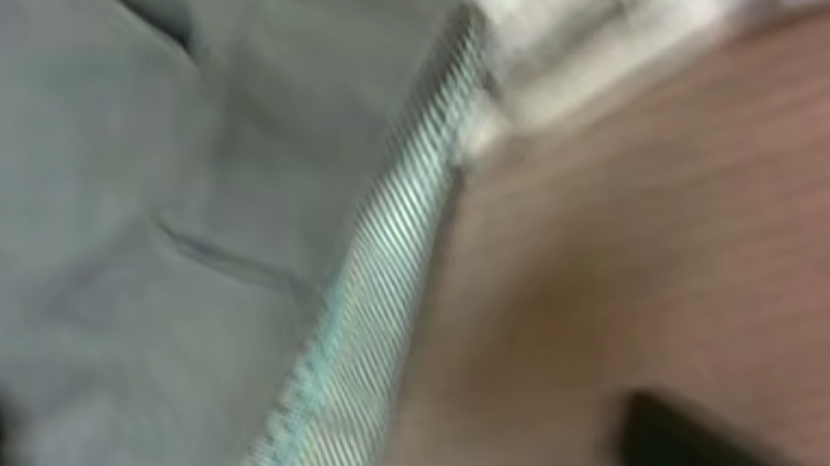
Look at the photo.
Operator: In this picture, the cloth at 24,105 is left of the gripper or right?
Robot: left
Operator: How far past the fingertips, in the pointing direction, is the cloth at 24,105 (inches)?
Robot: 6.1
